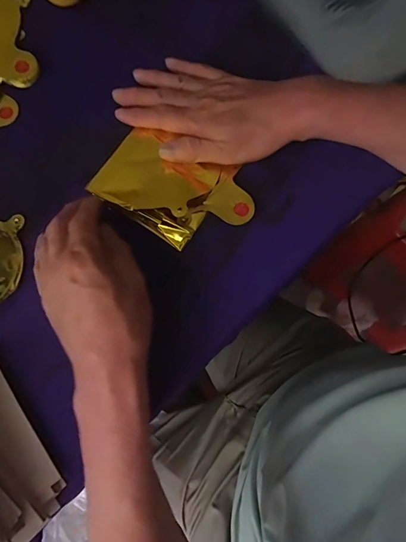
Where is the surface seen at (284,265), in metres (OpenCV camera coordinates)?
(0.089, -0.005, 0.378)

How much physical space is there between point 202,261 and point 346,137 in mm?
189

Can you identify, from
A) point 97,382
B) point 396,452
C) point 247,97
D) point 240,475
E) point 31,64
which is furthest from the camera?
point 240,475

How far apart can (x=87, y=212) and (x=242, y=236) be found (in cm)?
15.9

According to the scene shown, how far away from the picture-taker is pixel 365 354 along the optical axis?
1.640ft

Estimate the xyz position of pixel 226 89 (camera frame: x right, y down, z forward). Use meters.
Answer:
(0.024, -0.184, 0.355)

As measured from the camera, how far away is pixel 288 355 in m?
0.533

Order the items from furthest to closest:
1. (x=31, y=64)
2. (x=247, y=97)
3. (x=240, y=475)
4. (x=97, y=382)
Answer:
(x=240, y=475) → (x=31, y=64) → (x=247, y=97) → (x=97, y=382)

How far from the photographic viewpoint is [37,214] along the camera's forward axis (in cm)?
36.4

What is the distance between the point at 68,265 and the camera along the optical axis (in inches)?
10.62

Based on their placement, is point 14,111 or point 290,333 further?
point 290,333

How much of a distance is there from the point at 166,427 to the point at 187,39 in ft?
1.922

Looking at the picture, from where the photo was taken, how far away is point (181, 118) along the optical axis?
0.353m

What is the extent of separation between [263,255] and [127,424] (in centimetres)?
21.4

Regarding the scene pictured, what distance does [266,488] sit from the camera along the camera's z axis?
1.245ft

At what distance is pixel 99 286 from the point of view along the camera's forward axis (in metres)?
0.265

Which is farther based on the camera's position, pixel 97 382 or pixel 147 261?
pixel 147 261

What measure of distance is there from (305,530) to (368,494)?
77 mm

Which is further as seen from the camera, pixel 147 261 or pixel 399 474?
pixel 147 261

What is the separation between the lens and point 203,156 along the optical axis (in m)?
0.358

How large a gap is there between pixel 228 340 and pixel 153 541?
0.191 metres

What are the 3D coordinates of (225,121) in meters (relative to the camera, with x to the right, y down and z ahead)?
(0.022, -0.144, 0.337)

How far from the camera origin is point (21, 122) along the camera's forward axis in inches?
15.45
